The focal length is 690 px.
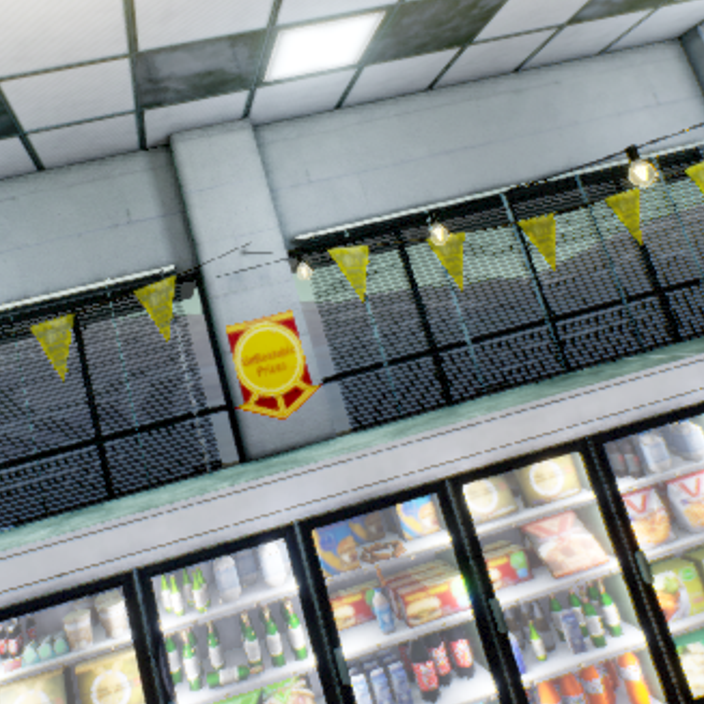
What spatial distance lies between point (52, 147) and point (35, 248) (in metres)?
0.89

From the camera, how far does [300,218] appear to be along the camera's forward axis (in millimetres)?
5893

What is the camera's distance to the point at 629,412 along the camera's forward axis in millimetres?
5208

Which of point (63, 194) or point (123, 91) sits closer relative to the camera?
point (123, 91)

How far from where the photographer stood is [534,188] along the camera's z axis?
6.34 metres

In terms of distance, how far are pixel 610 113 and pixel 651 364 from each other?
268cm

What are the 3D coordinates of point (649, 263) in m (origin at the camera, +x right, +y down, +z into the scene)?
(2.52, -0.85, 6.55)

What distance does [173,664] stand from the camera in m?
4.74

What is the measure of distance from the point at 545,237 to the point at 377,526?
278 cm

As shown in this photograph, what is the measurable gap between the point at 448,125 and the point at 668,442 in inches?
120

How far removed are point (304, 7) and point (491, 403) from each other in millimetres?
3099

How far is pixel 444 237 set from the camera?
593 cm

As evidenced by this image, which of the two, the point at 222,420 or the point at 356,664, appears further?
the point at 222,420

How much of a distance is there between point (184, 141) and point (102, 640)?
3631 millimetres

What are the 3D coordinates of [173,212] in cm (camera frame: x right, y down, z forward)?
(-153, -120, 561)

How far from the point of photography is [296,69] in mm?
4865

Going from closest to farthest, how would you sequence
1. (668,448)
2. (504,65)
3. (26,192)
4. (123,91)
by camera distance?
1. (123,91)
2. (26,192)
3. (668,448)
4. (504,65)

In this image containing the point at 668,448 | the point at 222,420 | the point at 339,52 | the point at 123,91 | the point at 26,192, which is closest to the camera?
the point at 123,91

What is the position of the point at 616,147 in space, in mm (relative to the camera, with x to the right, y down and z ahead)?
(2415, -1963, 6717)

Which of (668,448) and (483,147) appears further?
(483,147)

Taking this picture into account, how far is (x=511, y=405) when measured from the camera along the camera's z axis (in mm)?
5071

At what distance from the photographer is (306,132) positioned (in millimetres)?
5951

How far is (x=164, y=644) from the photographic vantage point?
14.3 feet
